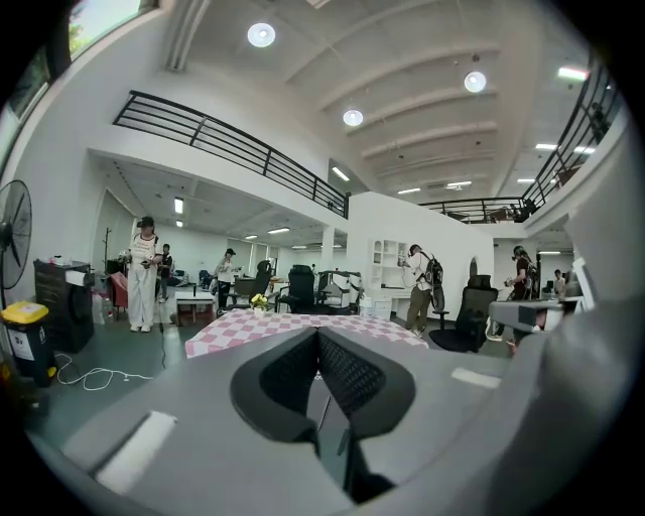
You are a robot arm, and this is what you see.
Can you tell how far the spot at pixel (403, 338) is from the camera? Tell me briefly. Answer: The spot at pixel (403, 338) sits about 2.4 feet away.
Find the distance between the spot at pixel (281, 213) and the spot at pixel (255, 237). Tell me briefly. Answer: Close to 8.1 feet.
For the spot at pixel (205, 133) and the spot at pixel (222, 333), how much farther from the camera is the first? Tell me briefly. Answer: Close to 4.1 feet.
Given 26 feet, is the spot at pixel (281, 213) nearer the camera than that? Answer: yes
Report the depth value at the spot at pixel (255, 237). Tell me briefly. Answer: Maybe 19.2 feet.
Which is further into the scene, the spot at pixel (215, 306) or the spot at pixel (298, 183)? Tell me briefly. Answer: It's the spot at pixel (298, 183).
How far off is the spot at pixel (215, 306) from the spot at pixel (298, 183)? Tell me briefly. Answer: It's about 10.9 feet.
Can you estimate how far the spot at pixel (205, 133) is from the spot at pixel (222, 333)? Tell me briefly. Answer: It's about 10.7 feet.
